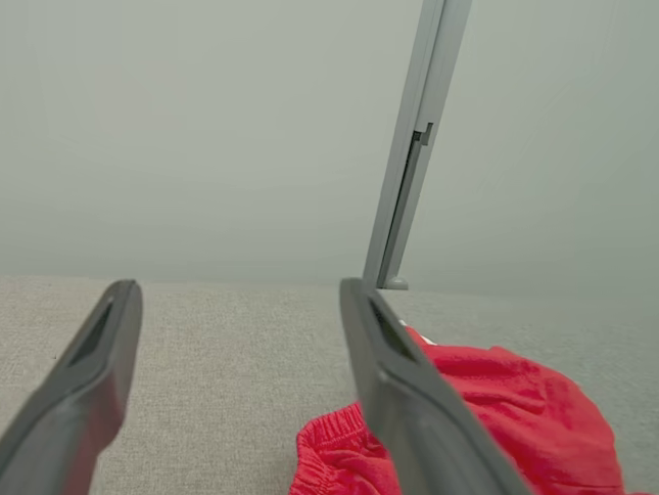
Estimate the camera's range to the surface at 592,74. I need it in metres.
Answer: 0.811
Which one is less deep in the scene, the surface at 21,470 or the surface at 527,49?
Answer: surface at 21,470
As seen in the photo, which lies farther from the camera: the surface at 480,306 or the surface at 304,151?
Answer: surface at 304,151
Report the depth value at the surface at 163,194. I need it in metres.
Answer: 0.726
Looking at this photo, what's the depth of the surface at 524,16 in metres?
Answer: 0.755
